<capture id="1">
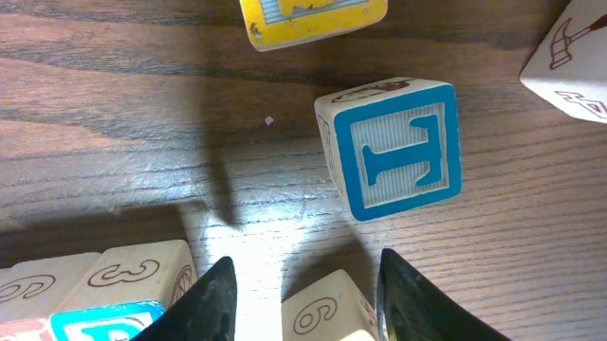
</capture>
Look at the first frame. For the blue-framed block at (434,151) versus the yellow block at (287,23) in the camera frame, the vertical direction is down.
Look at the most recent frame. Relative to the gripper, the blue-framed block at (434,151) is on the right.
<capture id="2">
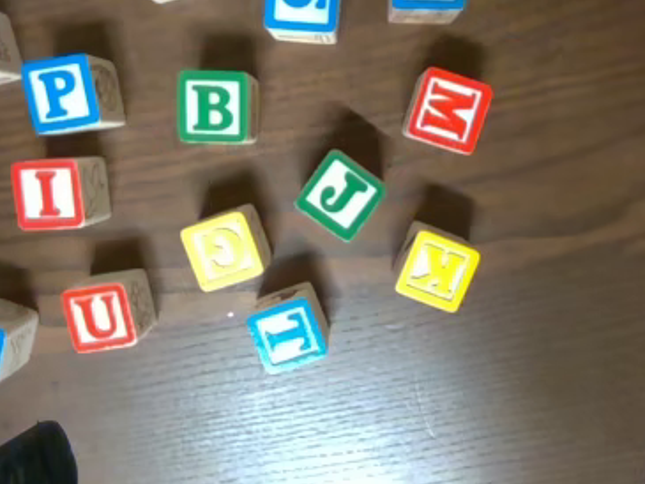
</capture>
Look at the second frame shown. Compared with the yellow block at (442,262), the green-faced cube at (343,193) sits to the left in the photo.
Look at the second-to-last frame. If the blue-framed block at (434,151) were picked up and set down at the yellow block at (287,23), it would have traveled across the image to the left.
